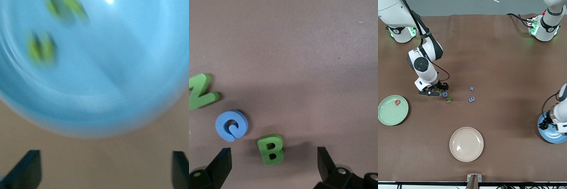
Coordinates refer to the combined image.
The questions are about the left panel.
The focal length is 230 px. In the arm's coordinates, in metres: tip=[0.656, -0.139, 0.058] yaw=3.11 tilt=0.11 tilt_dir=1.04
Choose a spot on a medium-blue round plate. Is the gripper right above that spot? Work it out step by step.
Medium-blue round plate: at (166, 52)
Going straight down, the gripper lands at: (113, 129)
Error right in the picture ≈ 0.049 m
Error up in the picture ≈ 0.077 m
Picture right, in the arm's axes = (cos(yaw), sin(yaw)) = (cos(3.11), sin(3.11)) = (-1.000, 0.032)
Picture up, in the arm's axes = (-sin(yaw), cos(yaw)) = (-0.032, -1.000)
Move = error right × picture right + error up × picture up = 0.049 × (-1.000, 0.032) + 0.077 × (-0.032, -1.000) = (-0.051, -0.075) m
Target = tip + move = (0.656, -0.139) + (-0.051, -0.075) = (0.605, -0.214) m
Distance to move = √((-0.051)² + (-0.075)²) = 0.091 m
Lined up (within 0.02 m)? 0.091 ≥ 0.02, so no
